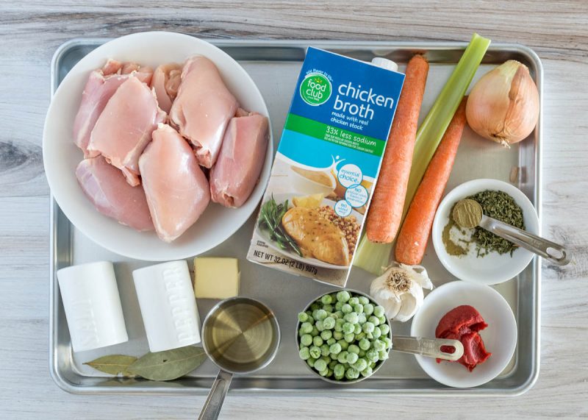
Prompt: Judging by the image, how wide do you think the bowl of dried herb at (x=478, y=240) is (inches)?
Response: Probably around 3.9 in.

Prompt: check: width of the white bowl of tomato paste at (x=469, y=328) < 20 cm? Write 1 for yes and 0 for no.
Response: 1

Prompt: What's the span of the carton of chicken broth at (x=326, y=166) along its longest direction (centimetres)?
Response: Looks like 19.4 cm.

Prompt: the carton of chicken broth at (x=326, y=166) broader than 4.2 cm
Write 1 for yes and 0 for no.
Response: 1

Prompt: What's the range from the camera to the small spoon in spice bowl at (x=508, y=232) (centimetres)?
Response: I'd estimate 72.8 cm.

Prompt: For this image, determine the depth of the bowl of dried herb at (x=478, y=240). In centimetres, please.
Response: The bowl of dried herb at (x=478, y=240) sits about 75.1 cm away.

